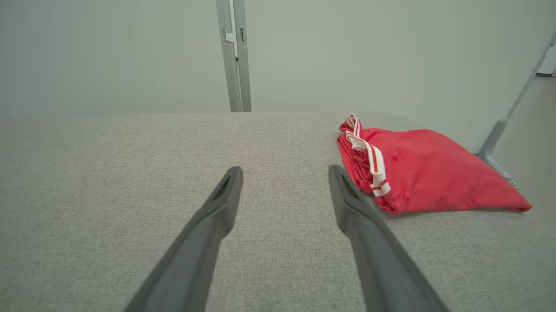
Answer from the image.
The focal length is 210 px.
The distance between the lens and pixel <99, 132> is 0.369 m.
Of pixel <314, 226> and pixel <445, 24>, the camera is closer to pixel <314, 226>.
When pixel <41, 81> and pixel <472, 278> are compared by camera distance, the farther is pixel <41, 81>.
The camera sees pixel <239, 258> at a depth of 0.189 m.
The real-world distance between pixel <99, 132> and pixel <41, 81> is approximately 0.628 m.
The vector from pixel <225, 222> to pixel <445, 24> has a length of 0.844 m.
